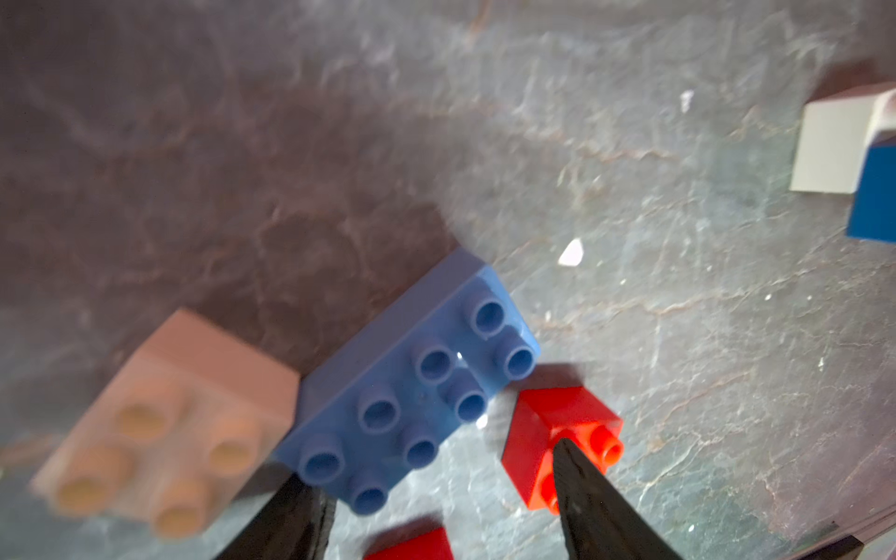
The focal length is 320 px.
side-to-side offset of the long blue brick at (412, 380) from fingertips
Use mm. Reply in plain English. Close to 8 mm to the left.
